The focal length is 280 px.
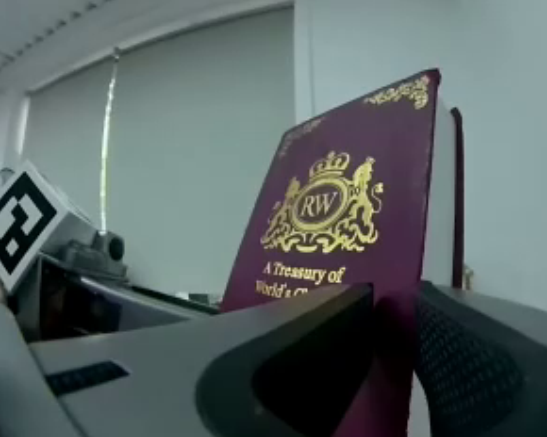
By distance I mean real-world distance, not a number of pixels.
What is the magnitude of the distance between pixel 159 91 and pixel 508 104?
2.309 metres

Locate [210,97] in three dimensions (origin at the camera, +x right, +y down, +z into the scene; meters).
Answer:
(-0.465, -0.789, 1.909)

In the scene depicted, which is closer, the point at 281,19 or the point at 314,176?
the point at 314,176

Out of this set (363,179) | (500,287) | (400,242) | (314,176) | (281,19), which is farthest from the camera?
(281,19)

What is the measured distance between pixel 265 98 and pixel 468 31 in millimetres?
1287

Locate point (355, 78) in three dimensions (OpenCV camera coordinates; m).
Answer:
(0.391, -0.729, 1.328)

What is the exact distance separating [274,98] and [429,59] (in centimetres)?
96.6

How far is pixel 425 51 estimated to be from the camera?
1.157 m

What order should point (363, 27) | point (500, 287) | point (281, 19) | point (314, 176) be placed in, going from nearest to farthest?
point (314, 176), point (500, 287), point (363, 27), point (281, 19)

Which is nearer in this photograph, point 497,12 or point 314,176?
point 314,176

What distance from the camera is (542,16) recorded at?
474mm

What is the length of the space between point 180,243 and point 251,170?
2.373 ft

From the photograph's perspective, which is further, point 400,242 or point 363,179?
point 363,179

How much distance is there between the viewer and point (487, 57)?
38.08 inches

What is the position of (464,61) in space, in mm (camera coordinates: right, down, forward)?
(938, -798, 1070)

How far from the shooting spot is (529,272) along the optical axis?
973 millimetres

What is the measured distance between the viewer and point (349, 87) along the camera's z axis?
4.410ft

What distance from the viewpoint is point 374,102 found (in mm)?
140

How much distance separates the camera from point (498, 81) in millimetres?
919

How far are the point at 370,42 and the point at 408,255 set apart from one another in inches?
61.81

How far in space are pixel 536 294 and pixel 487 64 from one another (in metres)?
1.185

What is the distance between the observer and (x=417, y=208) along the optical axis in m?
0.109

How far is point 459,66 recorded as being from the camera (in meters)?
1.086
